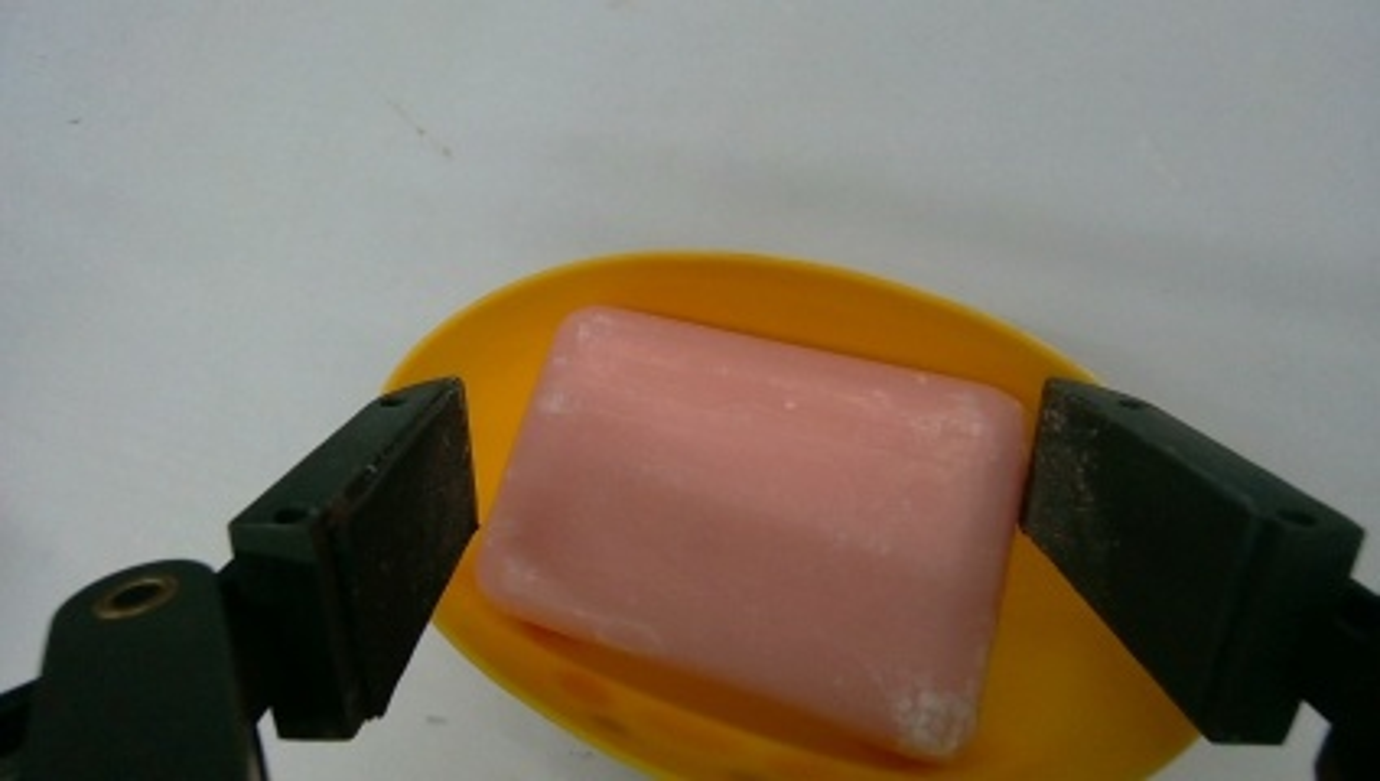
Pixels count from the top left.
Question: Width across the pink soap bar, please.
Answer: 50 millimetres.

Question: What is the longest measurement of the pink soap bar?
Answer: 75 millimetres.

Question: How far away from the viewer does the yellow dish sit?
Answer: 101 millimetres.

